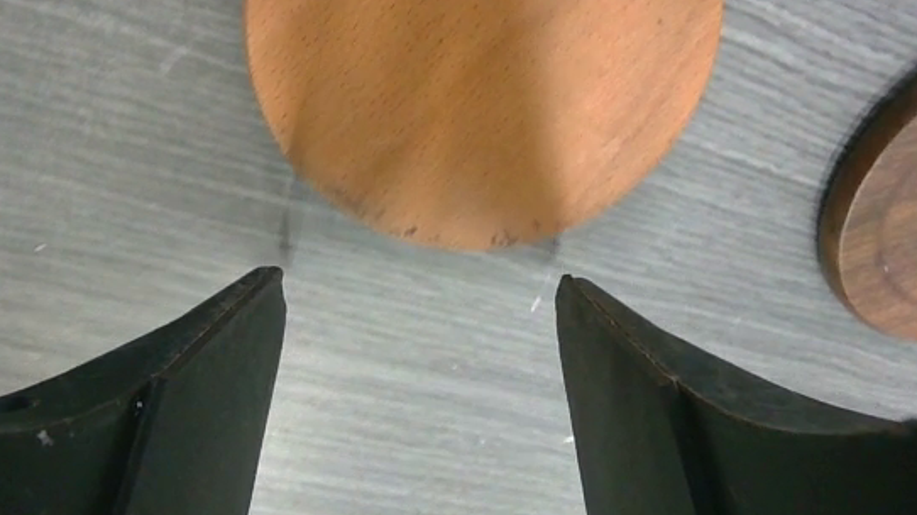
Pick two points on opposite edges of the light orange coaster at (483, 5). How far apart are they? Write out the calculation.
Real size ≈ 8.7 cm
Edges: (246, 23), (719, 23)
Size in the image = 719 - 246 = 473 px
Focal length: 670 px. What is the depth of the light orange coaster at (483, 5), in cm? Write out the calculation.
Depth = focal length * real size / size in the image = 670 * 8.7 / 473 = 12.3 cm
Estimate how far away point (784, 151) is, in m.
0.147
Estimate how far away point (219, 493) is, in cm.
10.5
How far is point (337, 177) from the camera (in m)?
0.135
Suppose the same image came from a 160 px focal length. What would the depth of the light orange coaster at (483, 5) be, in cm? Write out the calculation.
Depth = focal length * real size / size in the image = 160 * 8.7 / 473 = 2.9 cm
